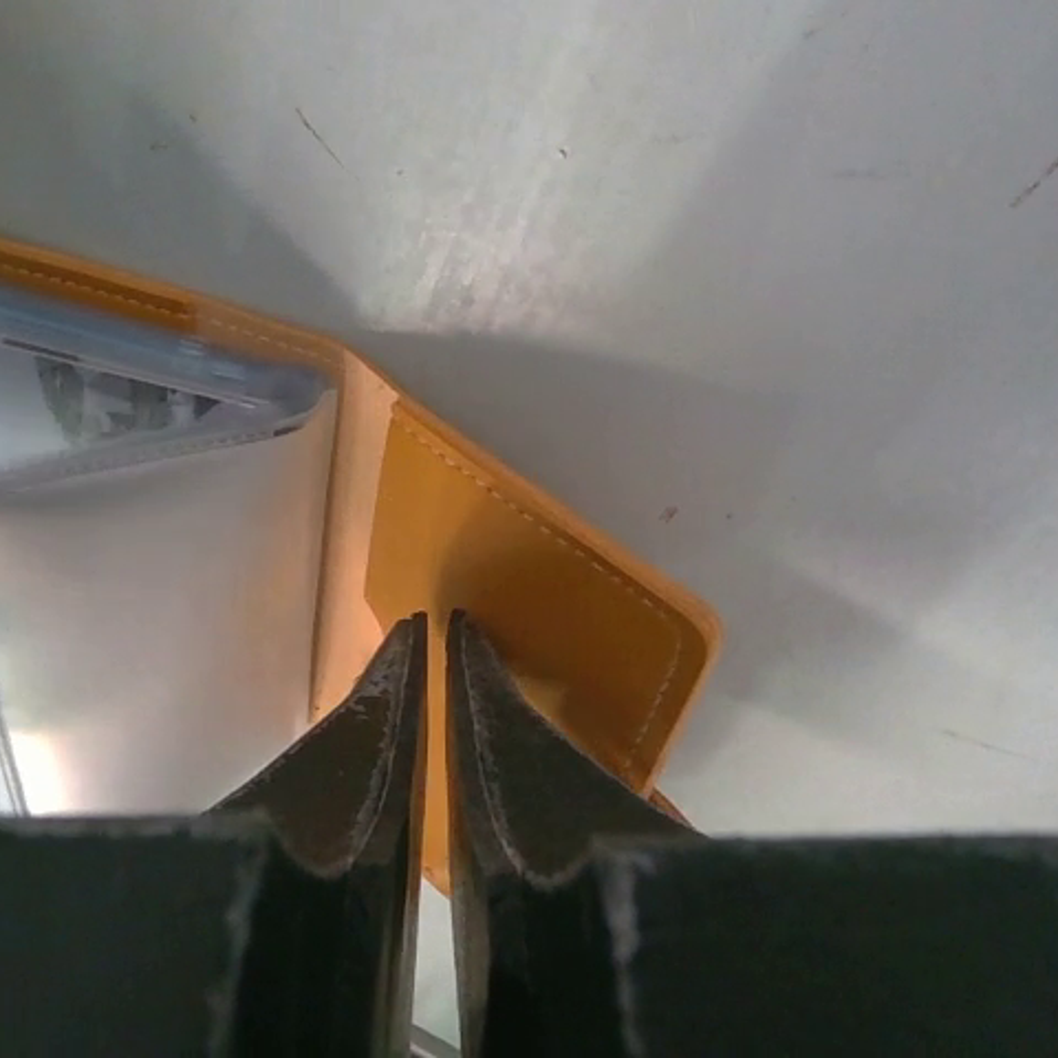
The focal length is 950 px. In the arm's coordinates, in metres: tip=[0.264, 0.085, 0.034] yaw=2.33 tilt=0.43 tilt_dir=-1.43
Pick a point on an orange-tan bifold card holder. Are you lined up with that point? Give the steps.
Orange-tan bifold card holder: at (206, 505)
Going straight down, the gripper lands at: (481, 550)
Offset right in the picture ≈ -0.034 m
Offset up in the picture ≈ 0.020 m
Picture right, in the arm's axes = (cos(yaw), sin(yaw)) = (cos(2.33), sin(2.33)) = (-0.688, 0.725)
Picture up, in the arm's axes = (-sin(yaw), cos(yaw)) = (-0.725, -0.688)
Move = offset right × picture right + offset up × picture up = -0.034 × (-0.688, 0.725) + 0.020 × (-0.725, -0.688) = (0.009, -0.038) m
Goal = tip + move = (0.264, 0.085) + (0.009, -0.038) = (0.273, 0.047) m
Distance to move = √(0.009² + (-0.038)²) = 0.039 m
Lined up (within 0.02 m)? 0.039 ≥ 0.02, so no
